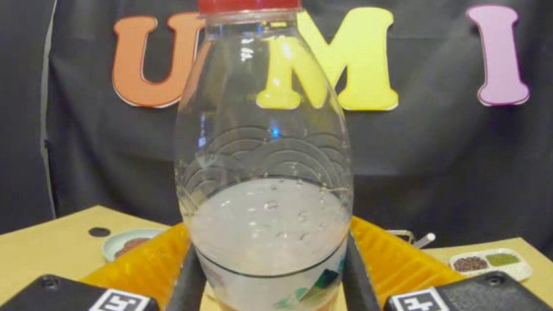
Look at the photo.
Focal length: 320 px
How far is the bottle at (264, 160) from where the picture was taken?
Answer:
It's about 0.093m away.
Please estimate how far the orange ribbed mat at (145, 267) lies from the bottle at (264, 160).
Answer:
About 0.066m, straight-line.
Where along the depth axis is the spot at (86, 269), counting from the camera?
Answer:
I'd say 0.506m.
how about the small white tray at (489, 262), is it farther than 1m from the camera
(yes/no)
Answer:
no
